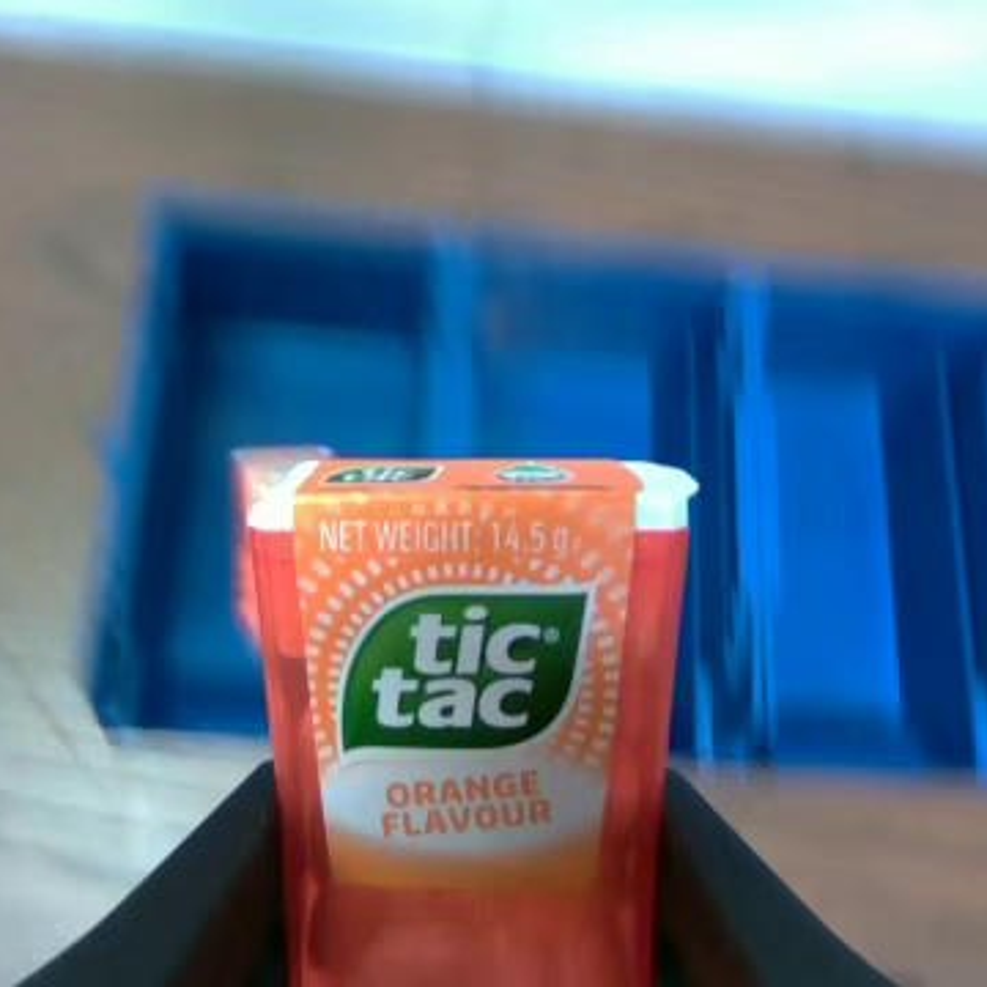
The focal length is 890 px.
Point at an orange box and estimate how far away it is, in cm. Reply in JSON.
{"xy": [467, 577], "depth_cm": 7.3}
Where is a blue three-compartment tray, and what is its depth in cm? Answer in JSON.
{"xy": [371, 338], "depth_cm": 34.4}
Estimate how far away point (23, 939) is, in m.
0.299
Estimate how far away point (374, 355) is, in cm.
35.4
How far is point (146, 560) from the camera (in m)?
0.279
